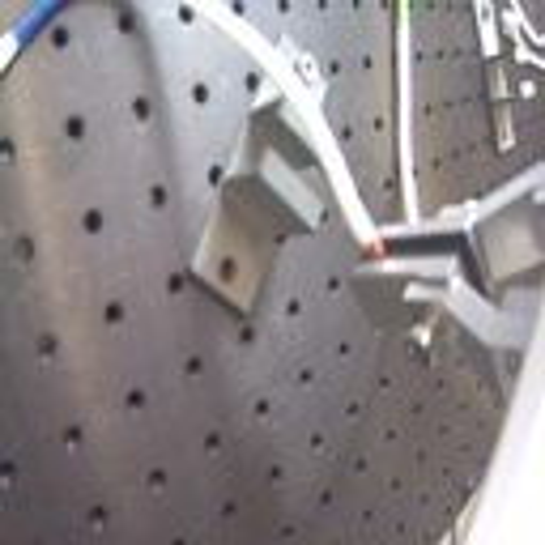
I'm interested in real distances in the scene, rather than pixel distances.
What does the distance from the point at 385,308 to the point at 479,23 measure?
0.801 feet

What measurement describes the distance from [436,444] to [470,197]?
12.4 centimetres

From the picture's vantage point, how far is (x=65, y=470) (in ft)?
0.437

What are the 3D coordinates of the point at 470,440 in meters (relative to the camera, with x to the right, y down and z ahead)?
(0.138, 0.088, 0.291)

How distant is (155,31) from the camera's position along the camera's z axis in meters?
0.149

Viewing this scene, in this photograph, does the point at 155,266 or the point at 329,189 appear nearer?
the point at 155,266

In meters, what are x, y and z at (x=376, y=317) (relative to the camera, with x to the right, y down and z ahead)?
(0.030, 0.009, 0.133)

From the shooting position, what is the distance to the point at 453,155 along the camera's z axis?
0.895ft

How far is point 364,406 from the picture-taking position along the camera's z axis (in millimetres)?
219

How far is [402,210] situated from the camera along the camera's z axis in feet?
0.767

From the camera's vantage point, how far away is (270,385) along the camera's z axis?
7.22 inches

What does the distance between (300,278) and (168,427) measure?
0.073 m

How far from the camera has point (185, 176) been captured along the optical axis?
158 millimetres

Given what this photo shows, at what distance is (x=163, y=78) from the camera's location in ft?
0.498

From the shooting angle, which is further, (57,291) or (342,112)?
(342,112)

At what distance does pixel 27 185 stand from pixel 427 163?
209 mm

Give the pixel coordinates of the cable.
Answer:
[321, 134]

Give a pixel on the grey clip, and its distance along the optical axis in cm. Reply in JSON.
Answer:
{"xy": [261, 197], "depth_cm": 15.8}

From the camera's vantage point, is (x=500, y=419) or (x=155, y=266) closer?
(x=155, y=266)
